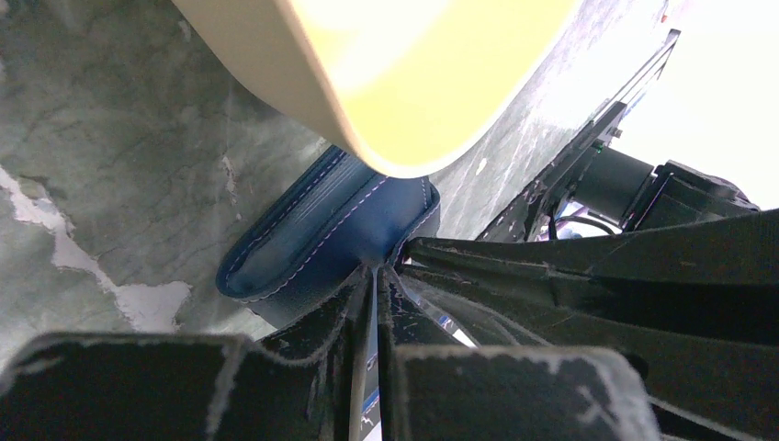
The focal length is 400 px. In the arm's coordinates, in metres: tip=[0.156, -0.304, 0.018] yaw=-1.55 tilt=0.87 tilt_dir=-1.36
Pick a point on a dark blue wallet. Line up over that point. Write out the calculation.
Dark blue wallet: pixel (339, 224)
Spot straight below the gripper: (340, 247)
Error right in the picture ≈ -0.012 m
Error up in the picture ≈ 0.030 m
Picture right, in the arm's axes = (cos(yaw), sin(yaw)) = (cos(-1.55), sin(-1.55)) = (0.021, -1.000)
Picture up, in the arm's axes = (-sin(yaw), cos(yaw)) = (1.000, 0.021)
Move = error right × picture right + error up × picture up = -0.012 × (0.021, -1.000) + 0.030 × (1.000, 0.021) = (0.030, 0.013) m
Target = tip + move = (0.156, -0.304) + (0.030, 0.013) = (0.186, -0.291) m
Distance to move = √(0.030² + 0.013²) = 0.033 m
Lined up before moving (within 0.02 m)? 0.033 ≥ 0.02, so no
